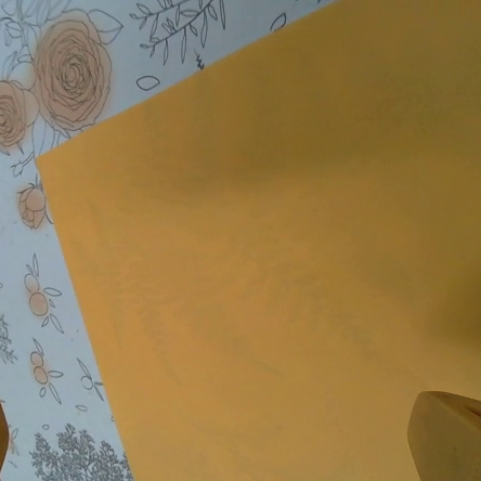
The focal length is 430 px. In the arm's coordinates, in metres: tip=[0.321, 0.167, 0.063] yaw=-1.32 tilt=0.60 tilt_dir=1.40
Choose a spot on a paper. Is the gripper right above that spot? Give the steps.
Paper: pixel (307, 237)
Going straight down, the gripper lands at: (290, 338)
Error right in the image ≈ 0.004 m
Error up in the image ≈ 0.033 m
Image right, in the arm's axes = (cos(yaw), sin(yaw)) = (cos(-1.32), sin(-1.32)) = (0.248, -0.969)
Image up, in the arm's axes = (-sin(yaw), cos(yaw)) = (0.969, 0.248)
Move = error right × image right + error up × image up = 0.004 × (0.248, -0.969) + 0.033 × (0.969, 0.248) = (0.033, 0.004) m
Goal = tip + move = (0.321, 0.167) + (0.033, 0.004) = (0.354, 0.171) m
Length of the move = √(0.033² + 0.004²) = 0.033 m
Lined up (within 0.02 m)? 0.033 ≥ 0.02, so no
